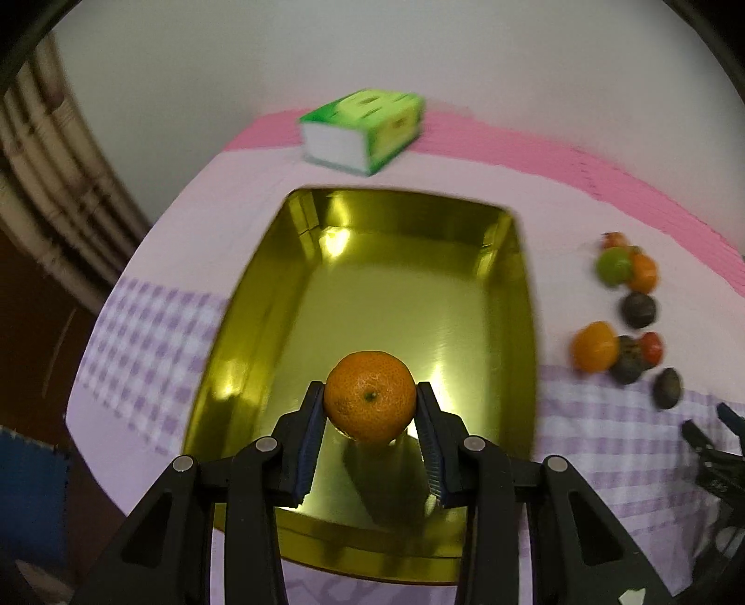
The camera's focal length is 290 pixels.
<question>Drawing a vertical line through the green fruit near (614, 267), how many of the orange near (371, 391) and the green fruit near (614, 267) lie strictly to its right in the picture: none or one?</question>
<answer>none</answer>
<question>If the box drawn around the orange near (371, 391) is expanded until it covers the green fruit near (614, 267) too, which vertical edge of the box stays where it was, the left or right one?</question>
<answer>left</answer>
